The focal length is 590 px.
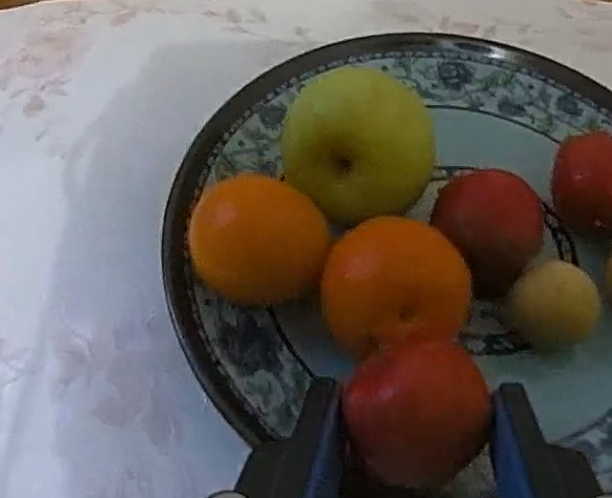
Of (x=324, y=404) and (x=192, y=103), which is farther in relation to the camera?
(x=192, y=103)

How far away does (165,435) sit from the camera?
140mm

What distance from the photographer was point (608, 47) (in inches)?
9.59

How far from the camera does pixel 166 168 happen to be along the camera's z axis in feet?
0.626

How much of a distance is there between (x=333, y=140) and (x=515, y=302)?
0.204ft

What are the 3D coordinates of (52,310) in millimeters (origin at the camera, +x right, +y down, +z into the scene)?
(-74, 17, 159)

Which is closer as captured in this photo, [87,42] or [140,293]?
[140,293]

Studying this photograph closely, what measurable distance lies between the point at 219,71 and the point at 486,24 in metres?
0.126

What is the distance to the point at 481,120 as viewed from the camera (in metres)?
0.199

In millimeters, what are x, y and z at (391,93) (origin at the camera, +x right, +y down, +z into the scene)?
(22, -41, 149)

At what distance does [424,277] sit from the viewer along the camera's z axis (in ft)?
0.416

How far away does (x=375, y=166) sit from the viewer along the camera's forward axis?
0.146 meters

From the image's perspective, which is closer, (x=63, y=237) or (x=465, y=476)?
(x=465, y=476)

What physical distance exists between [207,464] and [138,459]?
0.018 meters

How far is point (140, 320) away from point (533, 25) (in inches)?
8.66

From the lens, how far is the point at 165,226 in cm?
15.2

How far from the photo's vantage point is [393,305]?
12.6cm
